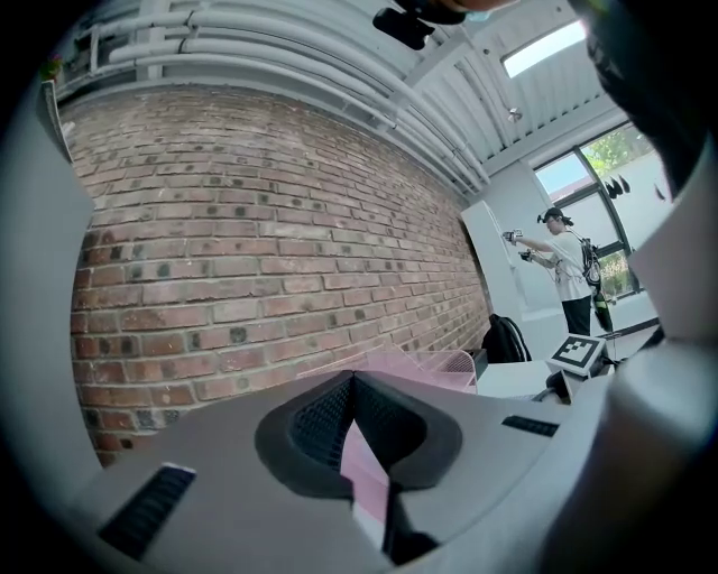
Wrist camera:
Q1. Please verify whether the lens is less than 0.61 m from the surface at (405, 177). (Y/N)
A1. N

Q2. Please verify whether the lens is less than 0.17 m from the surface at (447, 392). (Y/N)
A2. Y

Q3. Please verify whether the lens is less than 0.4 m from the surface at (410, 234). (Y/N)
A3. N

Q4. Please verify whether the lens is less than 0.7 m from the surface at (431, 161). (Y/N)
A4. N

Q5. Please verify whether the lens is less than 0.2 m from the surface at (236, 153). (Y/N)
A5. N

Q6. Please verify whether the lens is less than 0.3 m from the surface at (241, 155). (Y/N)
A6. N

